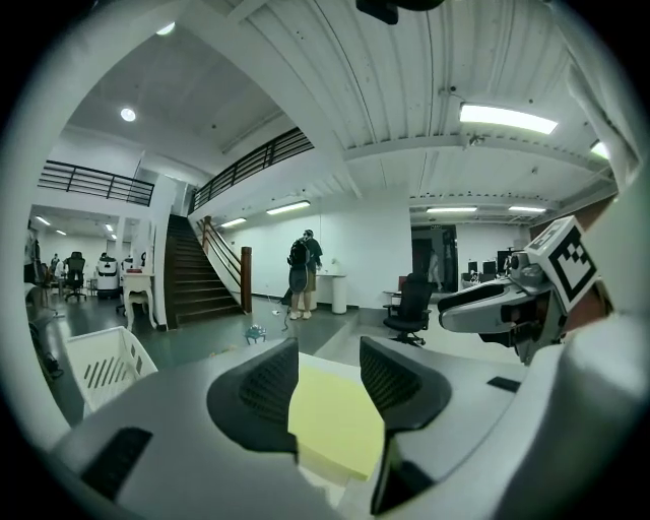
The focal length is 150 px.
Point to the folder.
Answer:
(335, 417)

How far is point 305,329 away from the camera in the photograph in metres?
2.081

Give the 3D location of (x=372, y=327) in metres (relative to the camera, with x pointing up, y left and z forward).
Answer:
(-1.246, -0.855, 2.762)

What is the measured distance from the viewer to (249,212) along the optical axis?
413.8 cm

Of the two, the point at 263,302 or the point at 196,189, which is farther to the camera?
the point at 196,189

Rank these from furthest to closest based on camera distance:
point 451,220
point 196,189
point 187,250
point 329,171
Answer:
1. point 196,189
2. point 451,220
3. point 187,250
4. point 329,171

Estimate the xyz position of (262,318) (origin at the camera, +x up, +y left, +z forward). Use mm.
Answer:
(-961, 1125, 2449)

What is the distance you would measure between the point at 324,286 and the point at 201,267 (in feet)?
9.360

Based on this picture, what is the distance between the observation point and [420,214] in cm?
378.5

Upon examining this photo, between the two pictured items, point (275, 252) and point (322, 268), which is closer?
point (322, 268)

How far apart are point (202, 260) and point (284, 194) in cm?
254.3

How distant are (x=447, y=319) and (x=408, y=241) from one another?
3.014 metres

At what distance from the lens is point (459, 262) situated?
13.734 ft

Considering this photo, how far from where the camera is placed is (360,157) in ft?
6.087

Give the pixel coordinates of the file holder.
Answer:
[102, 366]

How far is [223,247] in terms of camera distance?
3.500 m

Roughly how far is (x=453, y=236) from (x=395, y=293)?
153.82 inches

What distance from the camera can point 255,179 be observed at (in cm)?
278.3

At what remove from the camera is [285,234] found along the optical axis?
3.884 meters
